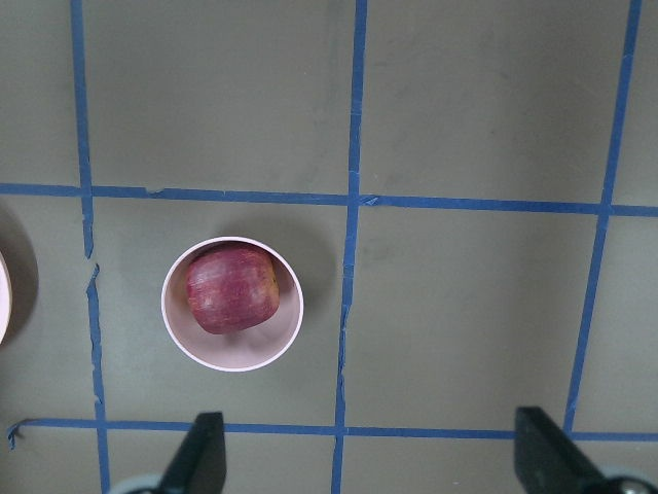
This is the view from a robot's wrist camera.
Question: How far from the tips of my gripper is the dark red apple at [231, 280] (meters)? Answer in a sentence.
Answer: Distance from the claw tips to the dark red apple at [231, 280] is estimated at 0.247 meters.

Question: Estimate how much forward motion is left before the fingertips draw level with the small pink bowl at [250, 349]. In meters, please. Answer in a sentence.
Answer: The approach depth from the fingertips to the small pink bowl at [250, 349] is about 0.268 meters.

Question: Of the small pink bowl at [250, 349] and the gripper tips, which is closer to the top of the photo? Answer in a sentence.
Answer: The small pink bowl at [250, 349] is nearer the top of the photo than the gripper tips.

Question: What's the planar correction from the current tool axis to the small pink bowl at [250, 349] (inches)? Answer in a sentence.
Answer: To center the small pink bowl at [250, 349] on the tool axis, the gripper moves 3.5 inches to the left and 2.4 inches down.

